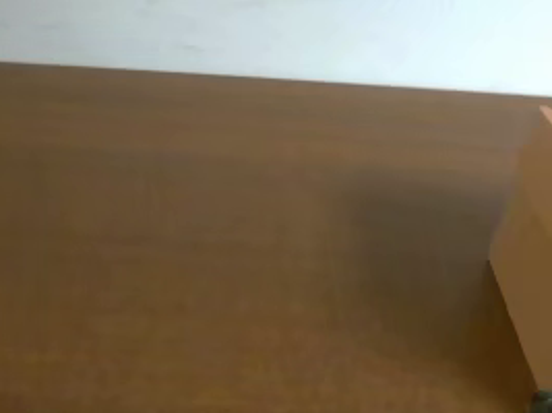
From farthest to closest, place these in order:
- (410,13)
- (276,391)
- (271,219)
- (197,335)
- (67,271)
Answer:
(410,13) > (271,219) > (67,271) > (197,335) > (276,391)

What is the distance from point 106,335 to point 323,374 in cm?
11.0

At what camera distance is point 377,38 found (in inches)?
23.95

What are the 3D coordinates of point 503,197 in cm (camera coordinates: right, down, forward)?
(15.5, -0.7, 48.7)

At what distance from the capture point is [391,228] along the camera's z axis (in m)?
0.443

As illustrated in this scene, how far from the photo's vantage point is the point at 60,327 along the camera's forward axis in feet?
1.100

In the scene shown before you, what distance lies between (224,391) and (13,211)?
7.47 inches

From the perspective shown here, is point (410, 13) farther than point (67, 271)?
Yes

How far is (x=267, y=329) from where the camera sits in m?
0.353

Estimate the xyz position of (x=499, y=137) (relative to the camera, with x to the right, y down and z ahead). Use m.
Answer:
(0.178, -0.057, 0.568)

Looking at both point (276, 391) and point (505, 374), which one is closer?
point (276, 391)

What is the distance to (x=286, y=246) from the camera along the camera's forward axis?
1.357ft

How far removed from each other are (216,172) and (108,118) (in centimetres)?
11.4

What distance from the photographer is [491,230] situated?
45.3 cm

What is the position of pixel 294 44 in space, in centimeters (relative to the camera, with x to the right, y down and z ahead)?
(1.5, -14.7, 60.9)

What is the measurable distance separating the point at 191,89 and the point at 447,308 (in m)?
0.307

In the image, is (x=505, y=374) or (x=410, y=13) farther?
(x=410, y=13)

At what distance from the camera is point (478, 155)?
536 millimetres

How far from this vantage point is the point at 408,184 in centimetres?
49.0

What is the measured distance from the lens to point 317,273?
1.300 feet

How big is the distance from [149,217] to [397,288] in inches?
6.15

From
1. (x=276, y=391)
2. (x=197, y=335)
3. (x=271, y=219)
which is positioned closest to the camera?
(x=276, y=391)

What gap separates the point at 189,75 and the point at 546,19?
0.315 meters
